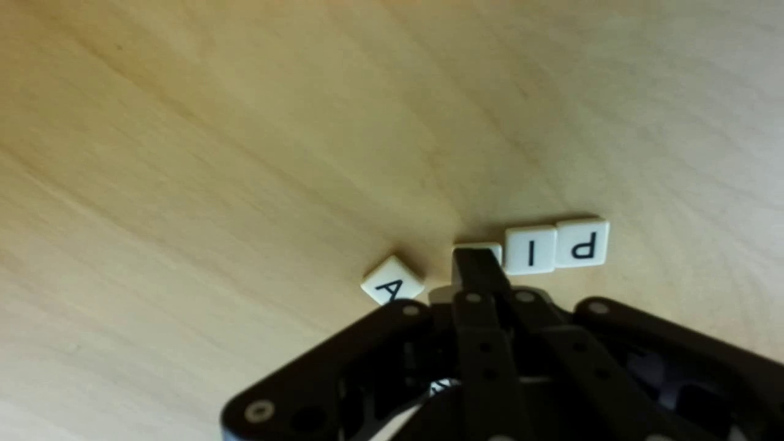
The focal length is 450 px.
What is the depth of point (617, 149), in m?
0.15
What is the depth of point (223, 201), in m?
0.17
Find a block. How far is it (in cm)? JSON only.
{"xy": [390, 283], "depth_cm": 17.7}
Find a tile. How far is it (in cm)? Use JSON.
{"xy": [584, 234], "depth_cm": 16.6}
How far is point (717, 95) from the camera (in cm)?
14.6
